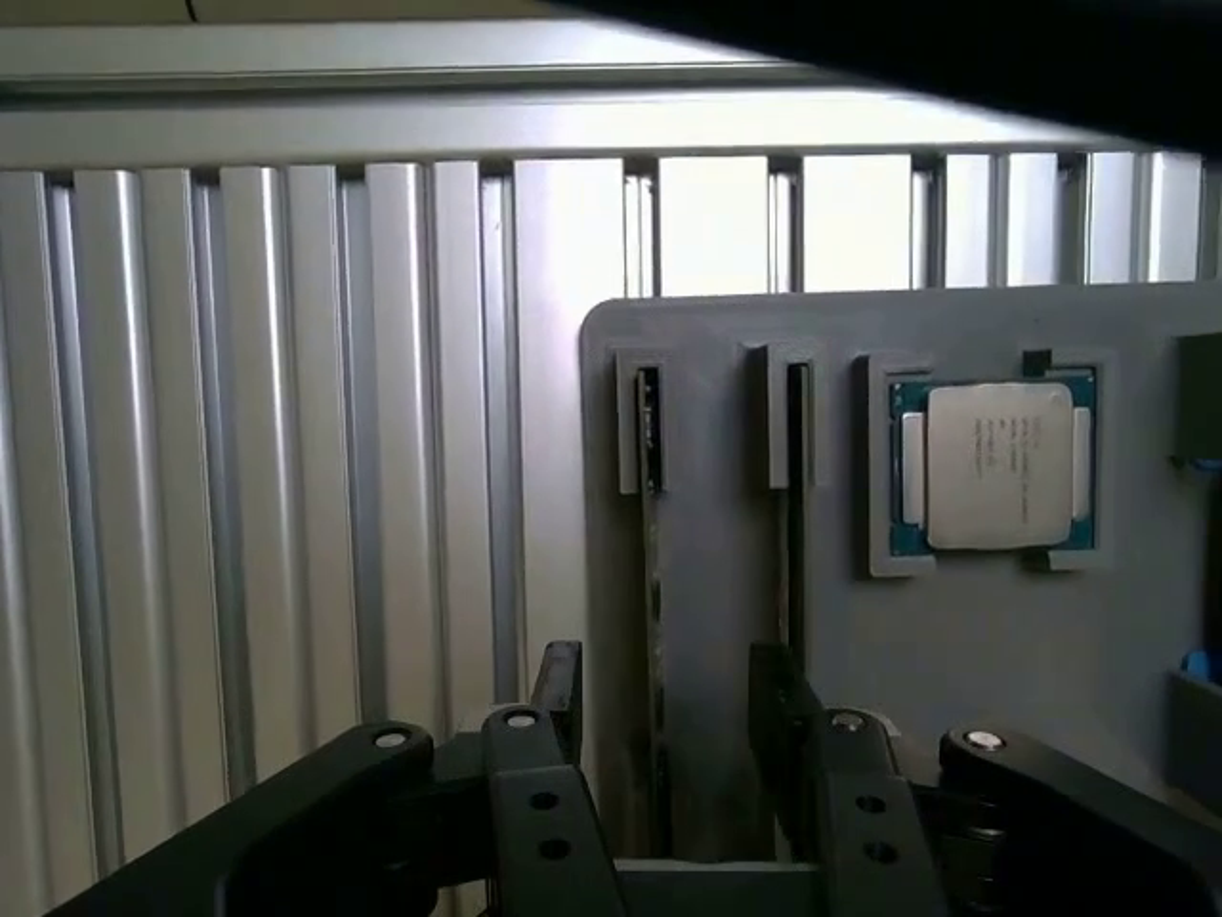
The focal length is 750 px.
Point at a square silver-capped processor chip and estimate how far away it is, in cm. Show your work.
Pixel: (999, 440)
Edges: (999, 384), (999, 549)
Size in pixels = 549 - 384 = 165 px
True size ≈ 4.2 cm
Depth = focal length * true size / size in pixels = 750 * 4.2 / 165 = 19.1 cm
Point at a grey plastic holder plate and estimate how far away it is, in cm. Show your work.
Pixel: (1058, 650)
Edges: (590, 581), (1202, 563)
Size in pixels = sqrt((1202 - 590)^2 + (581 - 563)^2) = 612 px
True size ≈ 17.0 cm
Depth = focal length * true size / size in pixels = 750 * 17.0 / 612 = 20.8 cm
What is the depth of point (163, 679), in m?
0.21
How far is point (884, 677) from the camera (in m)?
0.21
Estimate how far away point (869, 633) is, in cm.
20.8
